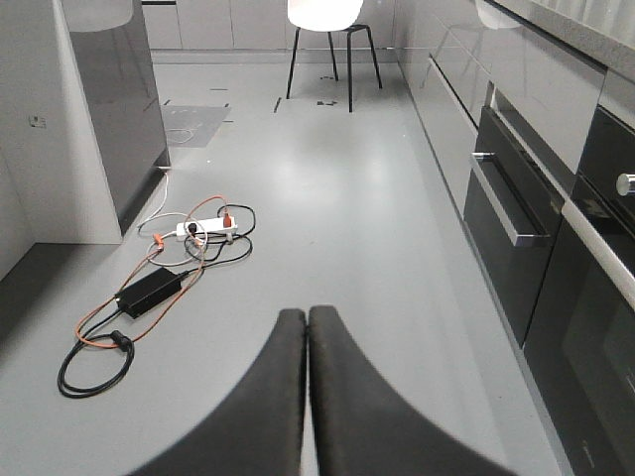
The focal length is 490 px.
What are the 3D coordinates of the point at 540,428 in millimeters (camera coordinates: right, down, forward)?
(527, 476, 1112)

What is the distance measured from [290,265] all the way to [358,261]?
0.233 meters

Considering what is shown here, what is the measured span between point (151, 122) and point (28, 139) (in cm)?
58.2

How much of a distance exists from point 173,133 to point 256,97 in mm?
715

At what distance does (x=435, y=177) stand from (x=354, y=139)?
547 millimetres

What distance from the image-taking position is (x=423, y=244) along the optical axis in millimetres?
1741

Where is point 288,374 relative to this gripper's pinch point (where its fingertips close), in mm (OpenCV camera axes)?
(-3, -3, -35)

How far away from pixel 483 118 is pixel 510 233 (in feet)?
1.542

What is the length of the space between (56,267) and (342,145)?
1430 millimetres

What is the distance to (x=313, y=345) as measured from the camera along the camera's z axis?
0.317ft

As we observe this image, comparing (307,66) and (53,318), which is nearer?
(53,318)

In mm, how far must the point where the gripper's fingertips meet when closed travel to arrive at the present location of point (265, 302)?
1398

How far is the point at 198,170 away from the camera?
2289mm

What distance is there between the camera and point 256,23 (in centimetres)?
374.3

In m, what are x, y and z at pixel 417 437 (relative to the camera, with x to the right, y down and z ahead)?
(0.015, 0.029, 0.066)

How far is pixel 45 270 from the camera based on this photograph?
164.8 cm

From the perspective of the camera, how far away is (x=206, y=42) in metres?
3.845

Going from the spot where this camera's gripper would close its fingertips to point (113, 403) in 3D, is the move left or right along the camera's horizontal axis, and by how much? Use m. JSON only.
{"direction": "left", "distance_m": 0.463}

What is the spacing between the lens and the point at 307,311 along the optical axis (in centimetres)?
145.6

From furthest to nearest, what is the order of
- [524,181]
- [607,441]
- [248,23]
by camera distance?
1. [248,23]
2. [524,181]
3. [607,441]

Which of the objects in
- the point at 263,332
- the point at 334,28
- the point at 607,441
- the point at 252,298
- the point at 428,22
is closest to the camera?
the point at 607,441

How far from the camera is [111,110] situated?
66.52 inches

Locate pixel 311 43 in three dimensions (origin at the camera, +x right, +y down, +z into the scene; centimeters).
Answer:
(4.2, -134.3, 379.4)

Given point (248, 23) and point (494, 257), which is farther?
point (248, 23)

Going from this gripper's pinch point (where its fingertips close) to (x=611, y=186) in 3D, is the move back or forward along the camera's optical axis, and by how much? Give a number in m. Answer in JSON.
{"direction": "forward", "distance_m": 0.668}

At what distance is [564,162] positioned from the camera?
95.6 cm

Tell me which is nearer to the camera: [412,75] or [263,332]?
[263,332]
